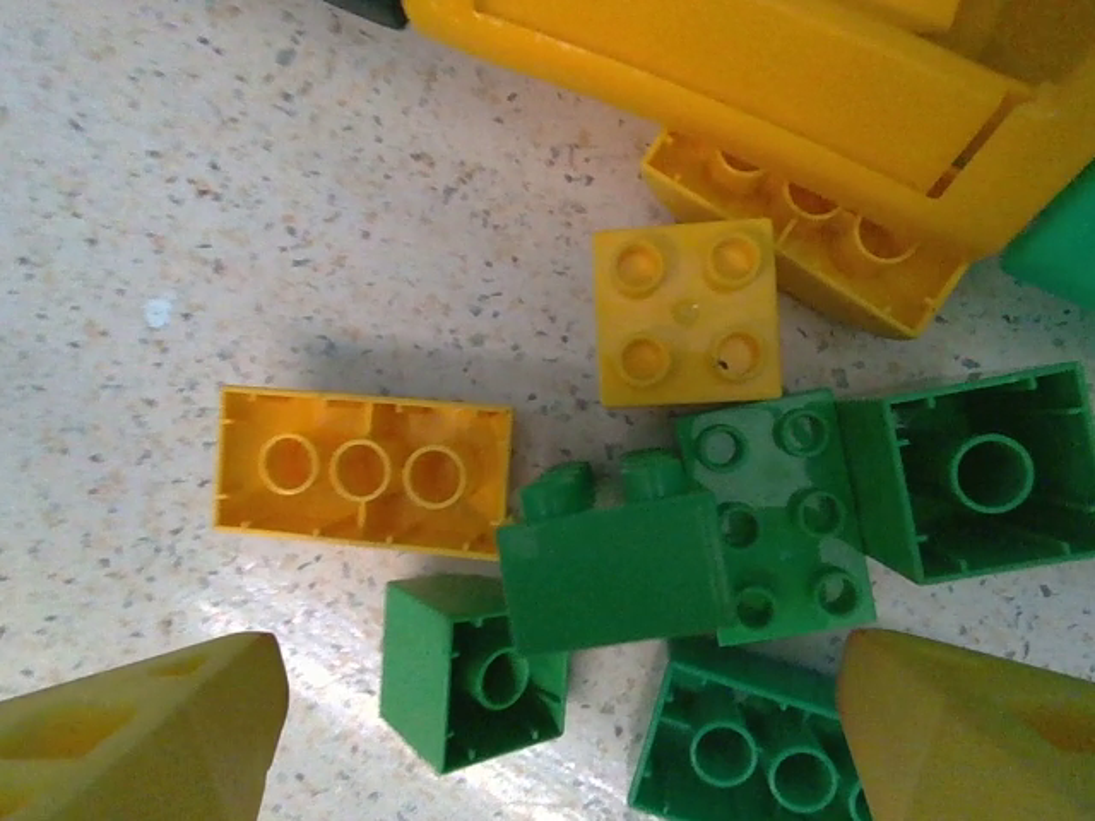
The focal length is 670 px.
If a bug swapped left and right in a detector, which object would it wrongly call the right one, the square orange brick located at column 688, row 312 or the long orange brick located at column 363, row 471? the long orange brick
To move the long orange brick located at column 363, row 471 toward the middle of the image, do I slide it right or left? right
